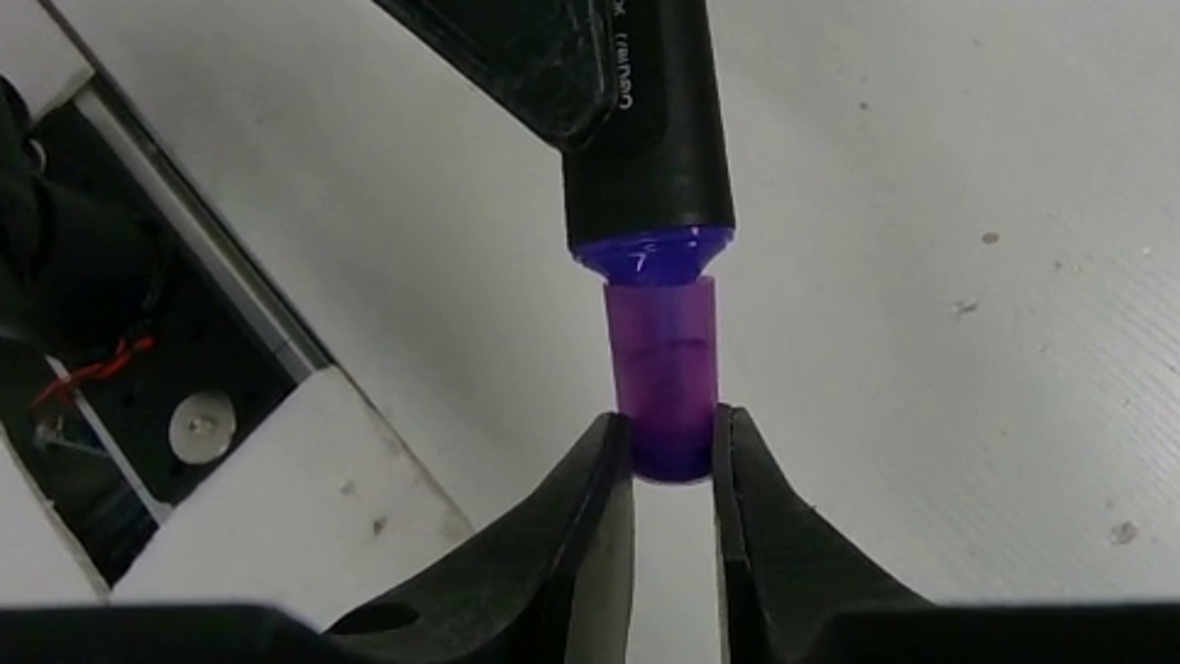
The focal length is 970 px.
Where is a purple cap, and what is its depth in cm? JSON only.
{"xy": [660, 325], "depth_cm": 14.3}
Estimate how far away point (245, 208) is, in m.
0.415
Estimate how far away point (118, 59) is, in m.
0.453
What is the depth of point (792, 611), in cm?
7.4
